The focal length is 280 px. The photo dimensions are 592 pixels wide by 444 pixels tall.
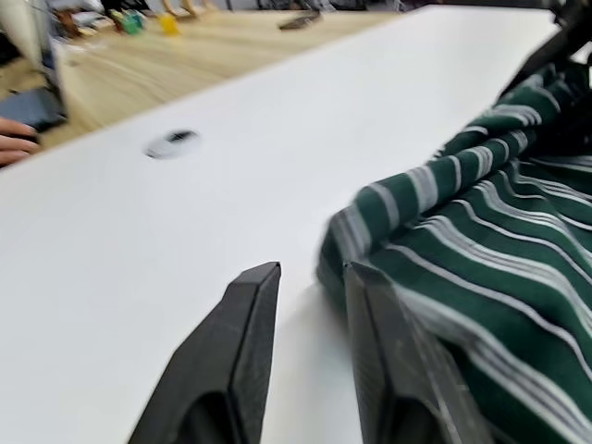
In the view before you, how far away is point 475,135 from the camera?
173 millimetres

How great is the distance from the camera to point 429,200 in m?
0.148

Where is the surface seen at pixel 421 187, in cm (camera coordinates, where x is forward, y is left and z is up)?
(14.6, -6.2, 2.8)

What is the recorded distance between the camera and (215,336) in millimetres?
62

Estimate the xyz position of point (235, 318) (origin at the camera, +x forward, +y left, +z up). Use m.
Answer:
(0.065, 0.016, -0.018)

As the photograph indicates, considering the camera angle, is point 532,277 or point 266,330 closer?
point 266,330

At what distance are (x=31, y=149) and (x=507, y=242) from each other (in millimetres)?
521

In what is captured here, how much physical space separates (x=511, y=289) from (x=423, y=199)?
0.056 meters

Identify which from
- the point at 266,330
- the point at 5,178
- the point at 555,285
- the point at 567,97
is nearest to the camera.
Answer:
the point at 266,330

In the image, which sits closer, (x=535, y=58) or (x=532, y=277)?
(x=532, y=277)

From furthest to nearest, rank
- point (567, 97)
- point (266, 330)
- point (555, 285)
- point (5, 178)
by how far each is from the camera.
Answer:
1. point (5, 178)
2. point (567, 97)
3. point (555, 285)
4. point (266, 330)

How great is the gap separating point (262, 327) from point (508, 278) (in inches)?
4.38

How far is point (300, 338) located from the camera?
0.472 feet

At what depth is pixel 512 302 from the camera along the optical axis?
0.112 m

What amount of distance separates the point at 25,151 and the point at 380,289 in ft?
1.609

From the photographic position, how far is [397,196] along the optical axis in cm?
14.1

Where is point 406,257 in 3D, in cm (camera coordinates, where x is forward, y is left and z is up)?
(13.5, -5.0, -0.8)

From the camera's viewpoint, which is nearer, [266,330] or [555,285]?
[266,330]

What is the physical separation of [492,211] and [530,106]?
7.4 centimetres

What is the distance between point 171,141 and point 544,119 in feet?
1.094

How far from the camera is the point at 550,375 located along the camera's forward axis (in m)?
0.099

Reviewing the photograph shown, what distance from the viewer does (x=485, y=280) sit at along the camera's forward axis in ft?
0.402

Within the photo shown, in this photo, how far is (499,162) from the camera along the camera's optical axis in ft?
0.551
